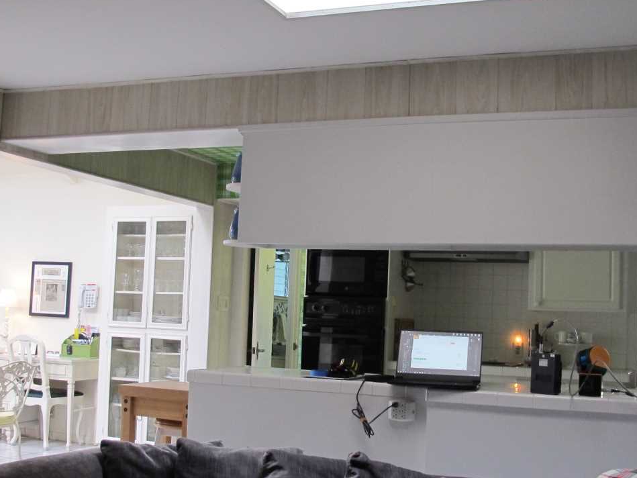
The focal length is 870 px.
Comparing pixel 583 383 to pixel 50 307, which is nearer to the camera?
pixel 583 383

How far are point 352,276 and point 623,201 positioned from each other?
3078 mm

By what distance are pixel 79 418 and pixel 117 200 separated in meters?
2.08

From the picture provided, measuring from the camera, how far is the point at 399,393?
4.25 m

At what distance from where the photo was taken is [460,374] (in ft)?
13.7

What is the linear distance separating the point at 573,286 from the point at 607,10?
3.95 m

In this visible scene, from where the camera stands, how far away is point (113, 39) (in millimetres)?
4214

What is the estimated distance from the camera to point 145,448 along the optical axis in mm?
3219

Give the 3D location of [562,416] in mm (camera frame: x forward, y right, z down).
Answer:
(3957, 1114, 812)

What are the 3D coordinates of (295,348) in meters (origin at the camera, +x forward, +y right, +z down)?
(8.23, -0.22, 1.04)

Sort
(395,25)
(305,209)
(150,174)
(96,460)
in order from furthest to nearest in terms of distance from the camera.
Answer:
1. (150,174)
2. (305,209)
3. (395,25)
4. (96,460)

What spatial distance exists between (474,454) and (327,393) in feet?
2.58

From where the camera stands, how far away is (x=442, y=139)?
14.1 feet

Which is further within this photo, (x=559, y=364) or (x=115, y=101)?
(x=115, y=101)

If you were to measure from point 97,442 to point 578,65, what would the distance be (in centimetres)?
574

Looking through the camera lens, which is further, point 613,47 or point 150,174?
point 150,174

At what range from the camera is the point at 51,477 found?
2.94m

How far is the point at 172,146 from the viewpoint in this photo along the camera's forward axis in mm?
5318

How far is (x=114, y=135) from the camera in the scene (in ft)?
16.7

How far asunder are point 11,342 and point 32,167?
176cm

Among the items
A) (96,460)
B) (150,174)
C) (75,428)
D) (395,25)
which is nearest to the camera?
(96,460)

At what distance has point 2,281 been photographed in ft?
28.7

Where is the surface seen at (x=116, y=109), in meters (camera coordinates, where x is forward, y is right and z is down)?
(5.09, -1.18, -0.75)
